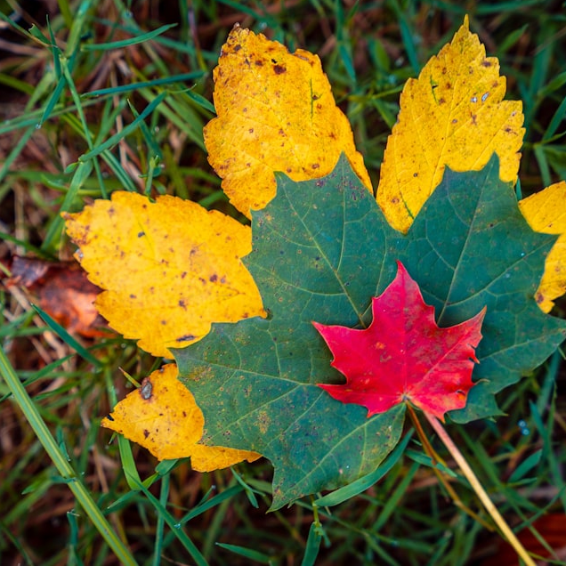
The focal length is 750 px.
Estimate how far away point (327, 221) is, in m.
0.210
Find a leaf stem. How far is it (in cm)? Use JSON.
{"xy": [440, 473], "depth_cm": 27.6}
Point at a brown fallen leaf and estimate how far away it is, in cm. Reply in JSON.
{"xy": [61, 294], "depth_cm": 27.1}
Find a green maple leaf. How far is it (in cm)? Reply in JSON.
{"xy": [341, 288], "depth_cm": 21.2}
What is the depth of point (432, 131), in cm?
21.2
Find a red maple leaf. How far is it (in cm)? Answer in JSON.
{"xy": [404, 355], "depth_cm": 21.1}
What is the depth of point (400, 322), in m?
0.206
